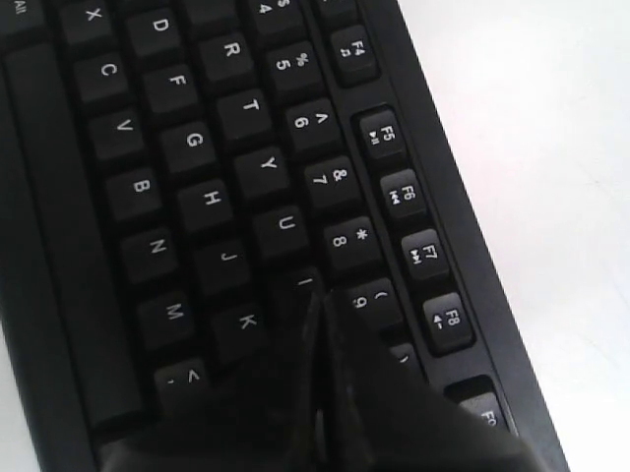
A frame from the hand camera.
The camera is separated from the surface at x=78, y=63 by 15.0 centimeters.
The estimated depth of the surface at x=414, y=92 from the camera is 15.2 centimeters.
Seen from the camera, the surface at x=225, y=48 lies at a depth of 15.1 centimeters.
